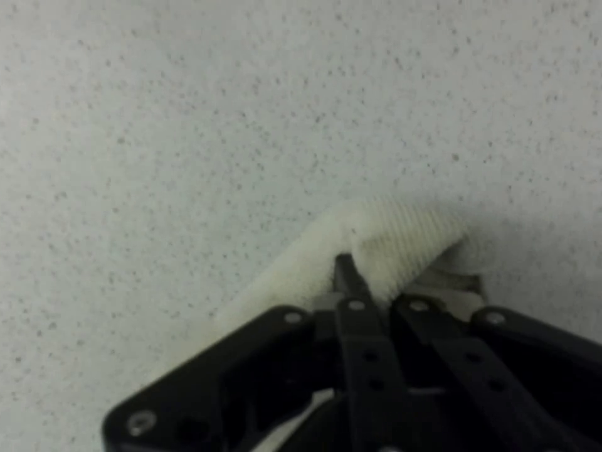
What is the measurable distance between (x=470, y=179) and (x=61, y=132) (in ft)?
0.561

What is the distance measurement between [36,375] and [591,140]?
0.260 metres

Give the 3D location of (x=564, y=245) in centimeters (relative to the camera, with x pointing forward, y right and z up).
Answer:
(21.3, 11.7, -0.9)

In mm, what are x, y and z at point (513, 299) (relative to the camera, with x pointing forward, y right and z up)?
(213, 95, -33)

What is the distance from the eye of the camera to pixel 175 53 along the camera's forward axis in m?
0.180

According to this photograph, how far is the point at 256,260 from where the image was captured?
0.195 metres

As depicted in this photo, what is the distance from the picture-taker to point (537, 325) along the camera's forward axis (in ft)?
0.395

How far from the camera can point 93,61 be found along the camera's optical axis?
0.177 meters

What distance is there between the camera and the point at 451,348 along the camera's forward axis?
10.2 cm

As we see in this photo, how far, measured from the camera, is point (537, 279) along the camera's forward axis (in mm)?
214

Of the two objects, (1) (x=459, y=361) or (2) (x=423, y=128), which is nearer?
(1) (x=459, y=361)

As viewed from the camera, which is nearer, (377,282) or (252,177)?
(377,282)

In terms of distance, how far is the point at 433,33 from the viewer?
19.2cm

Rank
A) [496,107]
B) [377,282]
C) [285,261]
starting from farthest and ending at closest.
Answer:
1. [496,107]
2. [285,261]
3. [377,282]

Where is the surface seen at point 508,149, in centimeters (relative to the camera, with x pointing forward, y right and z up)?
(20.4, 8.9, 3.3)

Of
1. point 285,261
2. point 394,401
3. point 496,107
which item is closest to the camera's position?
point 394,401

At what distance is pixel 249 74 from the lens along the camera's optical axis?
18.5 centimetres

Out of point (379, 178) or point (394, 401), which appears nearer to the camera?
point (394, 401)

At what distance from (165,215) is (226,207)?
26 millimetres

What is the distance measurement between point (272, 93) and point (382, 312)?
101mm

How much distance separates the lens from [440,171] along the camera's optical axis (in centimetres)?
20.1

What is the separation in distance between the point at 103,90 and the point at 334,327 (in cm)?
13.1

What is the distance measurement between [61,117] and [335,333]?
138mm
